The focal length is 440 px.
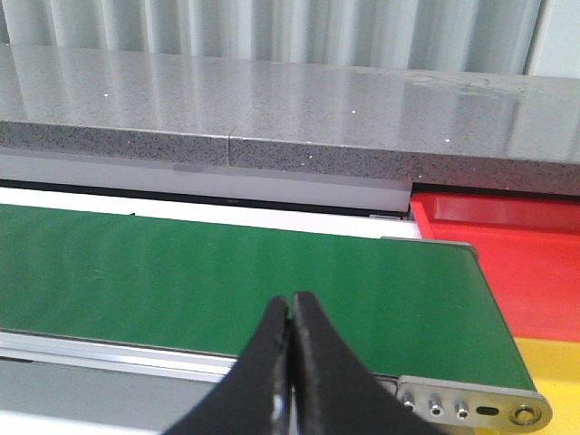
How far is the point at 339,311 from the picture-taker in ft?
0.94

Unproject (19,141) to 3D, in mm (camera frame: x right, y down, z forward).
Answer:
(-340, -82, 557)

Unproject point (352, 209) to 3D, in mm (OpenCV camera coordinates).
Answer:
(76, 2, 559)

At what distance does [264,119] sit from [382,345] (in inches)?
15.44

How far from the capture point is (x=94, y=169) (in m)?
0.58

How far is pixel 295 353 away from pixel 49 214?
1.188 ft

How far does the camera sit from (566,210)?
0.50 metres

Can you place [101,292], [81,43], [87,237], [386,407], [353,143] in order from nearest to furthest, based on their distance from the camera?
[386,407], [101,292], [87,237], [353,143], [81,43]

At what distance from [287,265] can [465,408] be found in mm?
148

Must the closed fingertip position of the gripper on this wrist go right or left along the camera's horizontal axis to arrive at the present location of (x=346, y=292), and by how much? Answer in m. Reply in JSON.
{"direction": "right", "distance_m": 0.036}

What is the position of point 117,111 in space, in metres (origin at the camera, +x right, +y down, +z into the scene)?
(-0.232, -0.127, 0.590)

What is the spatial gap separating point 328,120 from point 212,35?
537 millimetres

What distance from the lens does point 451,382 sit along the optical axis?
0.23 metres

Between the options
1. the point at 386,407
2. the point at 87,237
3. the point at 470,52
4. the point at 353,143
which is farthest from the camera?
the point at 470,52

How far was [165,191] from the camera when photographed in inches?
22.87

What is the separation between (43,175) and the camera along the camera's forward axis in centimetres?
59.3

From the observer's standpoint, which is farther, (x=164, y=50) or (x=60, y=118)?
(x=164, y=50)

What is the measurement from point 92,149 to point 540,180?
52.1 cm

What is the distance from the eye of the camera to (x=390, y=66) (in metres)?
0.97

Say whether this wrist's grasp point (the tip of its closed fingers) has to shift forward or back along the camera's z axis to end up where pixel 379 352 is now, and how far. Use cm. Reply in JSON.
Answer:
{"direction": "forward", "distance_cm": 13.7}

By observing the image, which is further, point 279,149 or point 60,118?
point 60,118

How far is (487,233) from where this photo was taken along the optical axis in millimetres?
514

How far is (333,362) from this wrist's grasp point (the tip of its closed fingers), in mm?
37

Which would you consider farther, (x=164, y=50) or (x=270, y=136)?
(x=164, y=50)

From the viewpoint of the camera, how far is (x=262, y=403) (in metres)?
0.07

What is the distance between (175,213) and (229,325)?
295mm

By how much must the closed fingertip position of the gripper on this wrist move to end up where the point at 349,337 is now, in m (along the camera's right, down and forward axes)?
(0.033, 0.045, 0.147)
